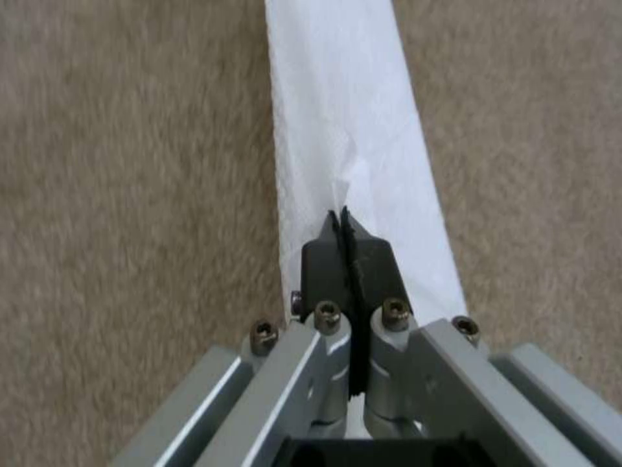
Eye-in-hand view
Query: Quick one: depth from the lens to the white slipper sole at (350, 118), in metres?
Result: I'd estimate 0.164 metres.
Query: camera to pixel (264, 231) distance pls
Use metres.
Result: It's about 0.158 metres away.
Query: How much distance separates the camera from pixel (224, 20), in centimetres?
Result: Somewhere near 16.7 centimetres.
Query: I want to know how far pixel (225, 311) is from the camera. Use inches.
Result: Close to 5.8 inches.
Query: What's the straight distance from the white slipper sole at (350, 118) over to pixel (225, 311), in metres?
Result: Around 0.095 metres.
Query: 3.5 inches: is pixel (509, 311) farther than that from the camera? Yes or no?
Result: Yes
